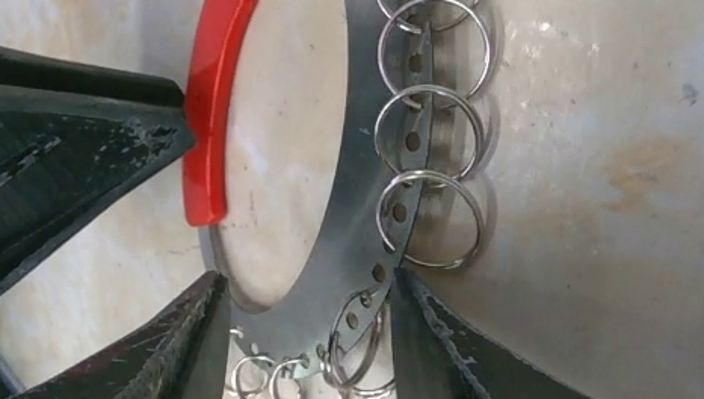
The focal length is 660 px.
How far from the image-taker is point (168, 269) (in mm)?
232

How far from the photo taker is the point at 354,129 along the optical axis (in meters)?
0.158

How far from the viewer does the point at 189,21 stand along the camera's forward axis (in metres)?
0.201

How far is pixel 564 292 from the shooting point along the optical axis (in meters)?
0.127

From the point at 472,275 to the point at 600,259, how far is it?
0.029 m

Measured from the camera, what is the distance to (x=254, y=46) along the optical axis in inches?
7.11

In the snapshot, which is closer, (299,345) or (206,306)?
(206,306)

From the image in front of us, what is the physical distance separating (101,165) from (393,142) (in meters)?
0.081

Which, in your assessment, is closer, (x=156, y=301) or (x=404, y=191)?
(x=404, y=191)

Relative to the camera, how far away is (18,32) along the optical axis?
29.7 cm

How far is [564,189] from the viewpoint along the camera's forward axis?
0.407ft

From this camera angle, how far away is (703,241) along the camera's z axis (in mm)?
109

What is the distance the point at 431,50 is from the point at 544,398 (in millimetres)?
82

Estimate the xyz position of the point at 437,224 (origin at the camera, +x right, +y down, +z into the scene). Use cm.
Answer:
(1.9, 0.5, 14.6)

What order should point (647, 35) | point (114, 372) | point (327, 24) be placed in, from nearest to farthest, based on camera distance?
point (114, 372)
point (647, 35)
point (327, 24)

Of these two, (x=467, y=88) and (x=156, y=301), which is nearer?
(x=467, y=88)

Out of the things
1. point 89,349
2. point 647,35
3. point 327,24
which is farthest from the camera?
point 89,349

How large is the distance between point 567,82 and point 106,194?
12.3 centimetres

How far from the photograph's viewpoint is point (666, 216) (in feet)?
0.368

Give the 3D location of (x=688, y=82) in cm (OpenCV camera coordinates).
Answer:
(5.4, -1.9, 10.7)

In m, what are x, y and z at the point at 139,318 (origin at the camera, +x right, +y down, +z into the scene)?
(-0.083, 0.046, 0.253)

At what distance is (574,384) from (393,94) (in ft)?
0.234

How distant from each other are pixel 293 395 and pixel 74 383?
114 millimetres
